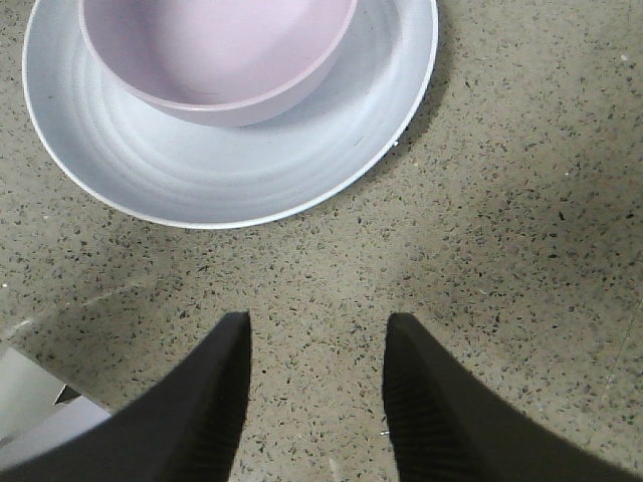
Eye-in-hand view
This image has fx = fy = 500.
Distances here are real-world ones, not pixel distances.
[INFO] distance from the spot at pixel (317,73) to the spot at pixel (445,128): 3.3 in.
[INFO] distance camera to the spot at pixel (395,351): 4.2 in.
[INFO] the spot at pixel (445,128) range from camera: 10.6 in.
